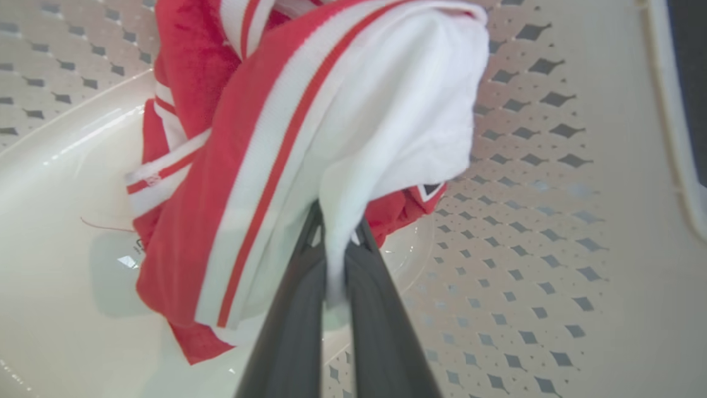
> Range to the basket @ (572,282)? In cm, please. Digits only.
13.6
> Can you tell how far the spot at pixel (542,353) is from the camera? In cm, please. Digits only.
13.9
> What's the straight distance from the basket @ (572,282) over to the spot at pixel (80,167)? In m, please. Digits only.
0.237
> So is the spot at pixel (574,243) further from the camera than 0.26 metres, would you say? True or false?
False
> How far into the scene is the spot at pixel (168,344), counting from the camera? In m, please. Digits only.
0.178
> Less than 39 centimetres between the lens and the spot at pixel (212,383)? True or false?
True
